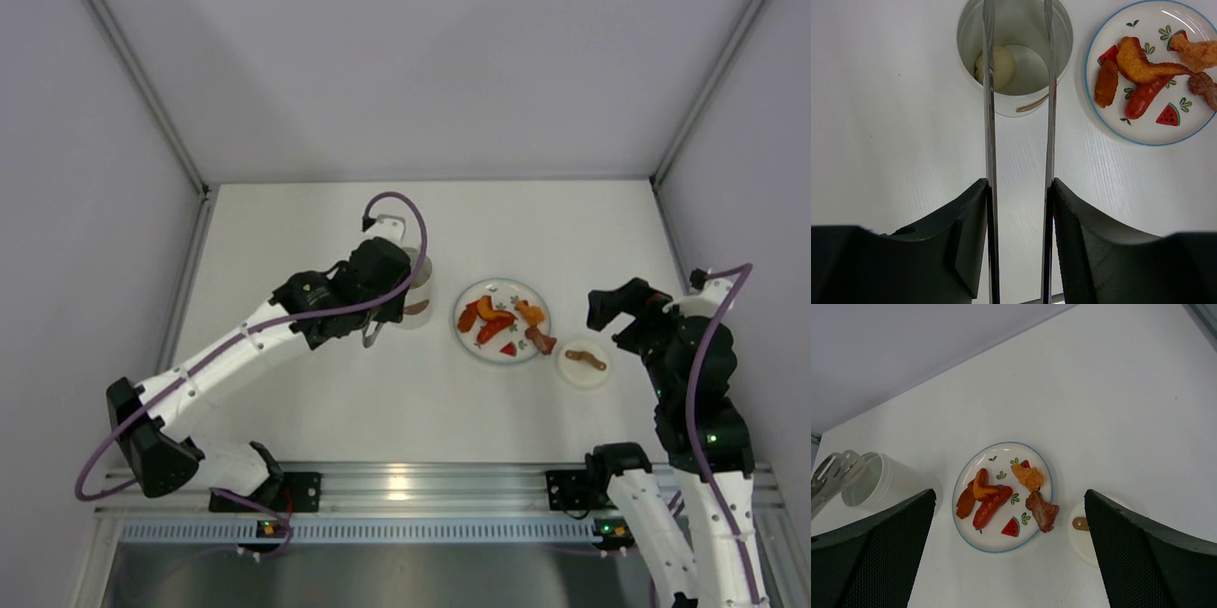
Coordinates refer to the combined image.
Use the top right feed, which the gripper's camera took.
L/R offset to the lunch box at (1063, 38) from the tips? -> For the lunch box at (1063, 38): 4.0 centimetres right.
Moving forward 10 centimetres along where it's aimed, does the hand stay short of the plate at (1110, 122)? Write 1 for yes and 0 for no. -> 1
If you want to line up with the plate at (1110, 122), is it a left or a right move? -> Hmm, right.
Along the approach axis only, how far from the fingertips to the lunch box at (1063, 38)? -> I'd say 14.4 centimetres.
